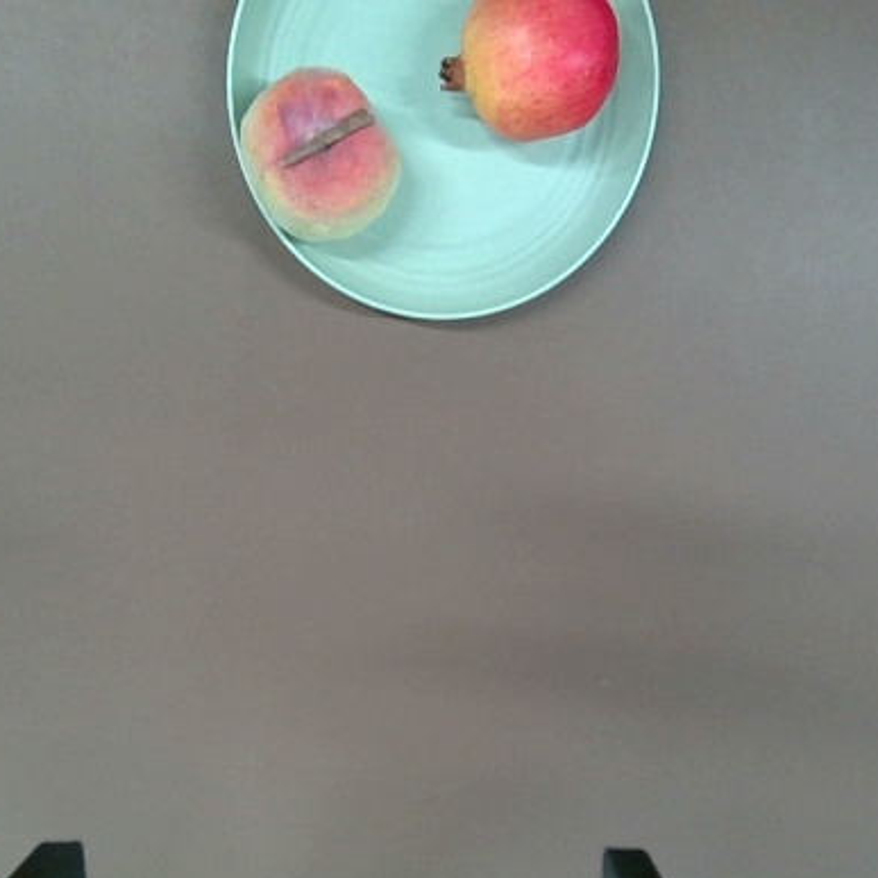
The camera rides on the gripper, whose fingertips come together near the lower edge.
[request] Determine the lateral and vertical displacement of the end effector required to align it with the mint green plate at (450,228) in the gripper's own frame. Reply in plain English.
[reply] To face the mint green plate head-on, the hand should translate 3.7 centimetres to the right and 20.0 centimetres up.
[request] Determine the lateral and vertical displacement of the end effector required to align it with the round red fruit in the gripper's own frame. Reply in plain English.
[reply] To face the round red fruit head-on, the hand should translate 7.5 centimetres to the right and 25.6 centimetres up.
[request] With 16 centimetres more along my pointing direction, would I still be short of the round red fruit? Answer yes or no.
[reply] Yes.
